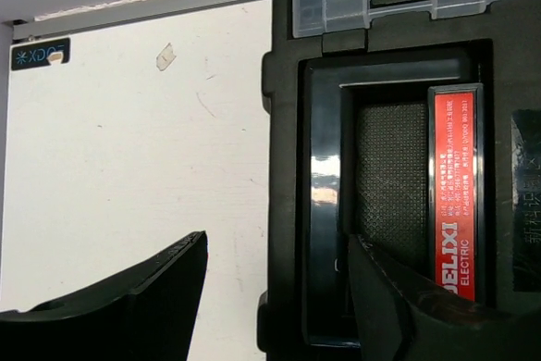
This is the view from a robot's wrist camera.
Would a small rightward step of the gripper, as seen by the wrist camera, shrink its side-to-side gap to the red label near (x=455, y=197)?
yes
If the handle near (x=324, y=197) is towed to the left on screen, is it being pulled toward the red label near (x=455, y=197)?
no
